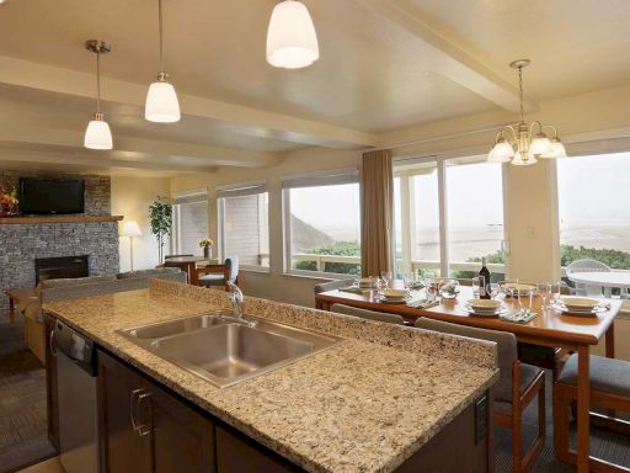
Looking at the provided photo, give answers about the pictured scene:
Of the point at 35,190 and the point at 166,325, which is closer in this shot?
the point at 166,325

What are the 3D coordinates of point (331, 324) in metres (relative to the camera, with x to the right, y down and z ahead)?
(0.07, 0.36, 1.61)

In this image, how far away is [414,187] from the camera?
214 inches

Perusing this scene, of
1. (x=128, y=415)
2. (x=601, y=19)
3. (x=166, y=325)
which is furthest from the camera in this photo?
(x=601, y=19)

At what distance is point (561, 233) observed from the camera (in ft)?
12.3

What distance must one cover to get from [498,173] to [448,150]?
58 centimetres

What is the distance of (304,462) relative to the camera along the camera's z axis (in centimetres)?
77

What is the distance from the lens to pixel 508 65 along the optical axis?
9.30 ft

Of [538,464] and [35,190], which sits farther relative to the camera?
[35,190]

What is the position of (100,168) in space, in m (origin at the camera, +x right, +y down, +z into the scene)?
(-3.57, -1.13, 6.68)

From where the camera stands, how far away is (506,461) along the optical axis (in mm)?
2142

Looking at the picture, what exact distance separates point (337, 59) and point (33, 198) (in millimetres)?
6367

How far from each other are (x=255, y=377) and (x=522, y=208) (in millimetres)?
3543

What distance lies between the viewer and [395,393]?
105cm

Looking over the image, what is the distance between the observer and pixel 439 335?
1.34 m

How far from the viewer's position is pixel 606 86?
3327 mm

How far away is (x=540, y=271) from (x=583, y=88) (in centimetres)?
165

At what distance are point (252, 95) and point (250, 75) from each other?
453mm

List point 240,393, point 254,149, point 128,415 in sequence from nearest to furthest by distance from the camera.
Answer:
1. point 240,393
2. point 128,415
3. point 254,149

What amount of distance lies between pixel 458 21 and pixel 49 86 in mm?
2644

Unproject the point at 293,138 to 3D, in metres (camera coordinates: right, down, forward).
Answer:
(-0.24, -1.08, 4.41)

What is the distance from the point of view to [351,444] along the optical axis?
82 centimetres

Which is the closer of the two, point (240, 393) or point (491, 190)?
point (240, 393)
